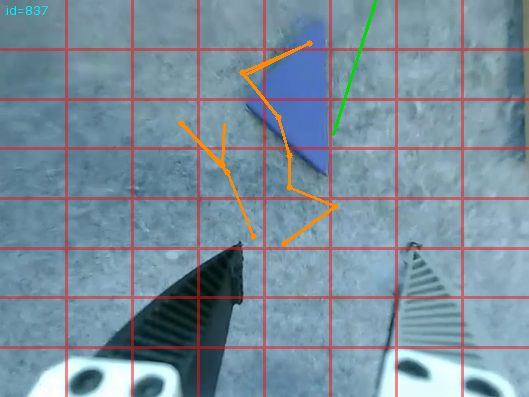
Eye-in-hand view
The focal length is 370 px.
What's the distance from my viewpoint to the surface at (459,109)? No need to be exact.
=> The depth is 16cm.
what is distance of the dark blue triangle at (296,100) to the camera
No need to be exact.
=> Roughly 16cm from the viewpoint.
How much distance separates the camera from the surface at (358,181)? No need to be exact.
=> The surface at (358,181) sits about 17cm away.
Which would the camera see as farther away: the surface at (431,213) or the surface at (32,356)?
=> The surface at (32,356) is the farther one.
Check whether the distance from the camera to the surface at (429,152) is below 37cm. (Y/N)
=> Y
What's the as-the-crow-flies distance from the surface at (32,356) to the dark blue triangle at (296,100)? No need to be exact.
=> Straight line: 20cm.
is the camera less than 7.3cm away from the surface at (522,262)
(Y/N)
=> N
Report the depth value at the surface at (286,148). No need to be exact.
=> Close to 17cm.
